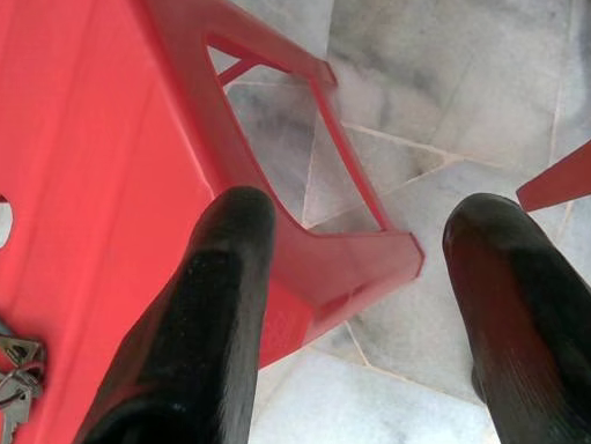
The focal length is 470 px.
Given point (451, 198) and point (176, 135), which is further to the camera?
point (451, 198)

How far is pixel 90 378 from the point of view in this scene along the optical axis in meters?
0.24

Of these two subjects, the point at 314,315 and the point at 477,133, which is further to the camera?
the point at 477,133

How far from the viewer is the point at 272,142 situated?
0.68 meters

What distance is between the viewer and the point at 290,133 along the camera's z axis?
2.207 ft

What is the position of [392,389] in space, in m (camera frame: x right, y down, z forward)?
(0.133, 0.229, 0.643)

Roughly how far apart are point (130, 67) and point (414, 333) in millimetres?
519

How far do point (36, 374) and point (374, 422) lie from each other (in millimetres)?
508

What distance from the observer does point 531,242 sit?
7.5 centimetres

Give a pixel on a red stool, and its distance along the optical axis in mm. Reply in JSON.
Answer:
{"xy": [94, 118], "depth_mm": 237}

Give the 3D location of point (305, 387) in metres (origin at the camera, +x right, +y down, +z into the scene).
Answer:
(0.016, 0.236, 0.678)

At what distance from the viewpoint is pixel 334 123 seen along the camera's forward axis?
1.800 ft

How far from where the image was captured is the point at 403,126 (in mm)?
623

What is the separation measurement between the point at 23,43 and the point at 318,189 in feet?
1.48

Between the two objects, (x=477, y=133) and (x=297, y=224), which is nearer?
(x=297, y=224)

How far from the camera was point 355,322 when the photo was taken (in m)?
0.65

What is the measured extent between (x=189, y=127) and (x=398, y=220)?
17.65 inches

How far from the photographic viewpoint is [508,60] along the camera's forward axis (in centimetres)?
57.6
